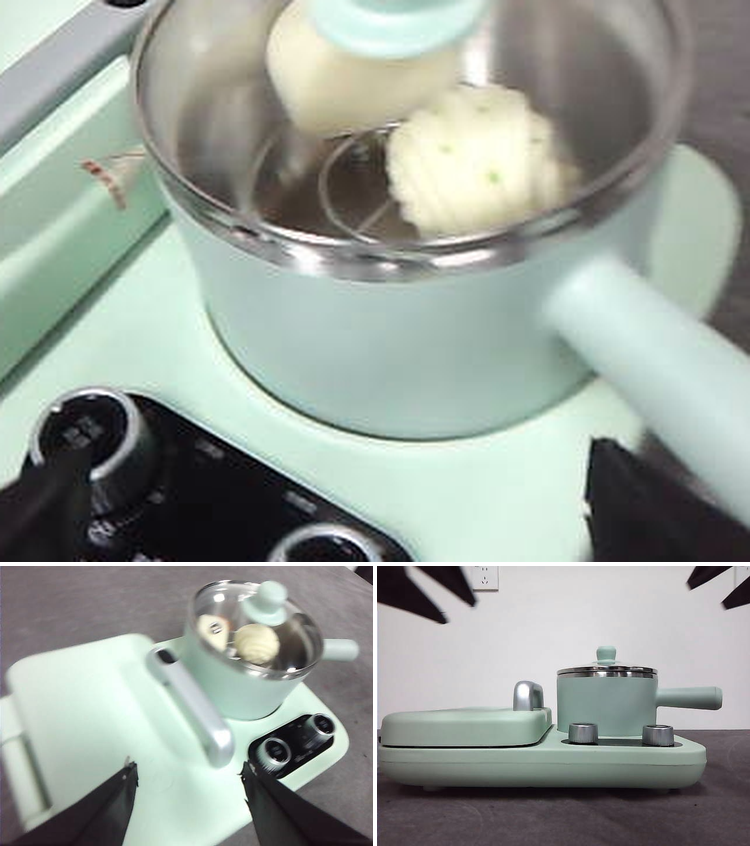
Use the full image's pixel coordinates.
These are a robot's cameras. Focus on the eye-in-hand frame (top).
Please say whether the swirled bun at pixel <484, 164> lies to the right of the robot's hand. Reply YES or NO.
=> YES
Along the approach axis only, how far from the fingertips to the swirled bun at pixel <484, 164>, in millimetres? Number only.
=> 168
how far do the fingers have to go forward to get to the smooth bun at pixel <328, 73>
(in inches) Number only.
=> 8.6
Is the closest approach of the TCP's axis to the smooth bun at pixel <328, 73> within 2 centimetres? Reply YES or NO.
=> YES
